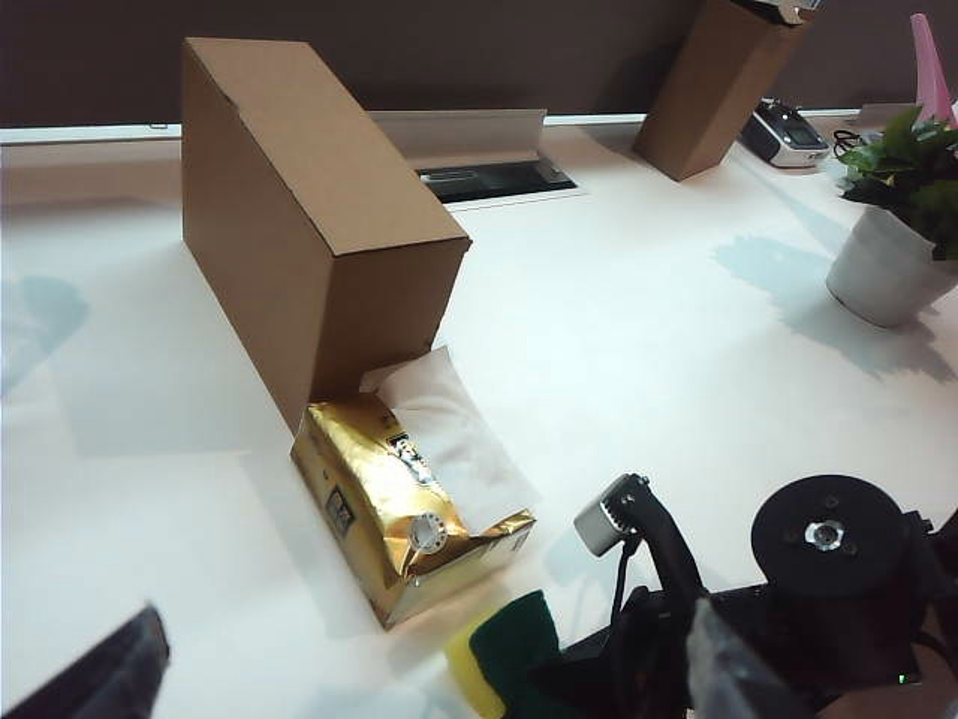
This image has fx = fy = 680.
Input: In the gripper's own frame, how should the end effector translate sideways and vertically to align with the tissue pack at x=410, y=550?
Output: 39 mm left, 199 mm down
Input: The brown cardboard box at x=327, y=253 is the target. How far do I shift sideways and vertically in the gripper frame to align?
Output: 82 mm left, 46 mm down
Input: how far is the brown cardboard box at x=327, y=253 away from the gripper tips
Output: 295 mm
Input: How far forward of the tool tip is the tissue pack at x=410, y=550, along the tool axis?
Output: 218 mm
